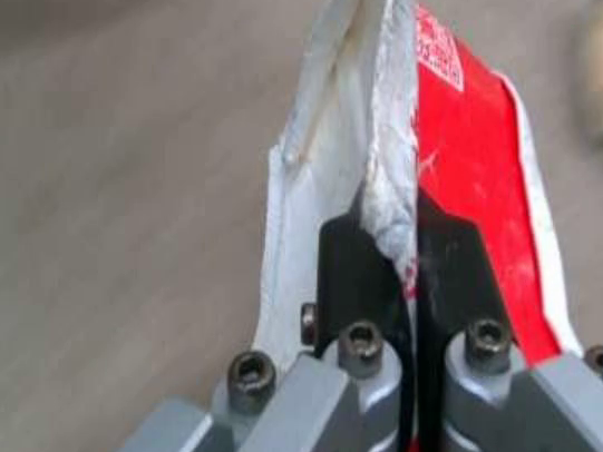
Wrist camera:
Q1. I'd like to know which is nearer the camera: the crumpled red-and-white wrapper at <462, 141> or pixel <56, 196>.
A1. The crumpled red-and-white wrapper at <462, 141>.

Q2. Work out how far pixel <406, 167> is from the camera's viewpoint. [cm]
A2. About 11.4 cm.

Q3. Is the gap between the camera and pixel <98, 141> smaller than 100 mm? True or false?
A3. False.

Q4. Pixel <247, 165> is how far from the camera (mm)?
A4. About 284 mm.

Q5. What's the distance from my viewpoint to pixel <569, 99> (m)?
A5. About 0.385 m.

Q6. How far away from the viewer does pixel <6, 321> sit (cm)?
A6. About 21.5 cm.

